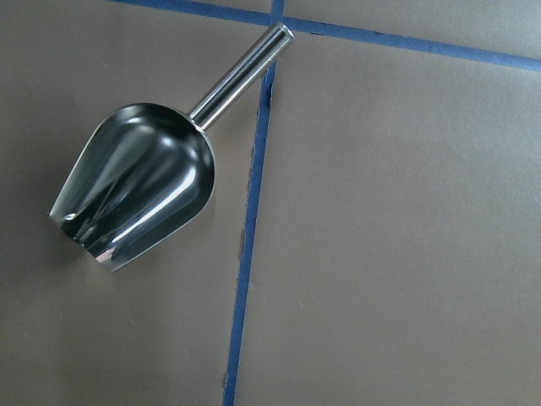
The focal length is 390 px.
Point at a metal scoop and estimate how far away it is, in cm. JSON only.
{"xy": [139, 181], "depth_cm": 30.6}
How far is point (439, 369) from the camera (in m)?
0.378
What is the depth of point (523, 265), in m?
0.373
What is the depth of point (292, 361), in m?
0.364
